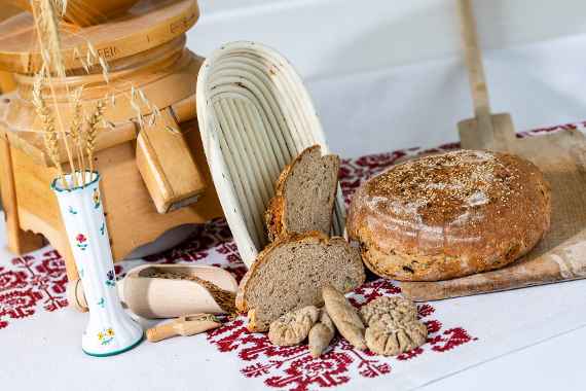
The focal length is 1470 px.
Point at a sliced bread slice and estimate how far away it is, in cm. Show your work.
Position in the image: (296, 276)
Opposite edges: (236, 305), (356, 249)
Size in pixels = √((356 - 236)² + (305 - 249)²) = 132 px
Physical size ≈ 15.1 cm
Distance from the camera = focal length · physical size / size in pixels = 1470 · 15.1 / 132 = 168.2 cm
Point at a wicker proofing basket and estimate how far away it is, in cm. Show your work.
Position in the image: (254, 133)
Opposite edges: (248, 42), (250, 264)
Size in pixels = √((250 - 248)² + (264 - 42)²) = 222 px
Physical size ≈ 27.5 cm
Distance from the camera = focal length · physical size / size in pixels = 1470 · 27.5 / 222 = 182.1 cm
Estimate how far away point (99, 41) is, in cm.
174.6
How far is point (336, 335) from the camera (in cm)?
165.0
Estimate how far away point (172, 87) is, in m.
1.82
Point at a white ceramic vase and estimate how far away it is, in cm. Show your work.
Position in the image: (95, 269)
Opposite edges: (72, 176), (115, 353)
Size in pixels = √((115 - 72)² + (353 - 176)²) = 182 px
Physical size ≈ 20.3 cm
Distance from the camera = focal length · physical size / size in pixels = 1470 · 20.3 / 182 = 164.0 cm
